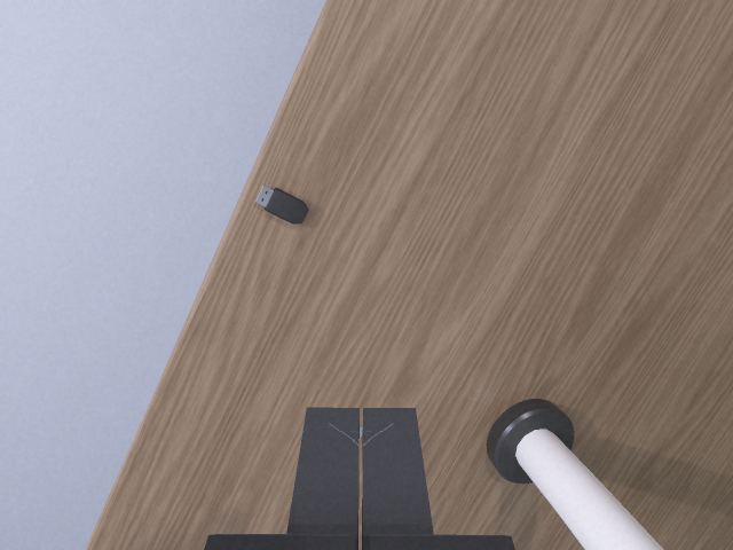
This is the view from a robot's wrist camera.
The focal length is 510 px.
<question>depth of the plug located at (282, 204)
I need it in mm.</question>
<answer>382 mm from the camera.</answer>
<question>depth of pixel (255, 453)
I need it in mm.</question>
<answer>454 mm from the camera.</answer>
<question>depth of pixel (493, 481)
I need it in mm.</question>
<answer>537 mm from the camera.</answer>
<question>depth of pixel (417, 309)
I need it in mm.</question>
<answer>449 mm from the camera.</answer>
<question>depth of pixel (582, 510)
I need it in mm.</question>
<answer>411 mm from the camera.</answer>
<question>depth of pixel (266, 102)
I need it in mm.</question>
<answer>1222 mm from the camera.</answer>
